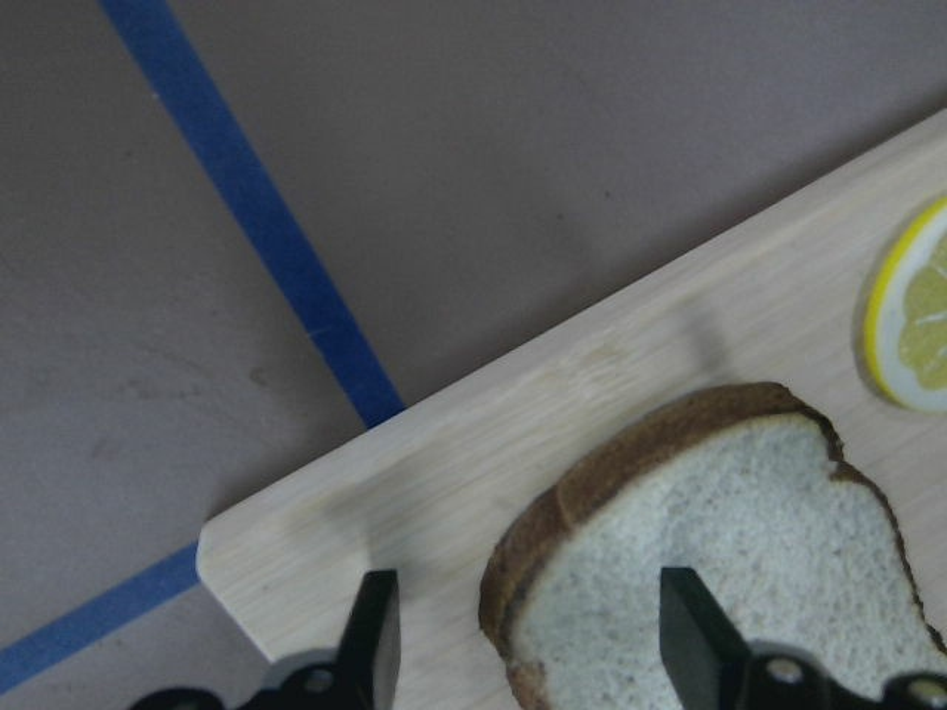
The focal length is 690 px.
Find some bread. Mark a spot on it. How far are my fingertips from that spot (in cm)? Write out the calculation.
Where the fingertips would meet: at (527, 602), depth ~ 16.0 cm
Bread: at (731, 484), depth ~ 15.5 cm
Ahead = object depth - fingertip depth = 15.5 - 16.0 = -0.5 cm
Right of the fingertips ~ 4.6 cm
Down from the fingertips ~ -2.8 cm
Total distance = sqrt(ahead**2 + right**2 + down**2) = sqrt((-0.5)**2 + 4.6**2 + (-2.8)**2) = 5.4 cm
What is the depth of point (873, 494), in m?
0.164
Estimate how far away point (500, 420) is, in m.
0.149
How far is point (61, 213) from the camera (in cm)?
12.7
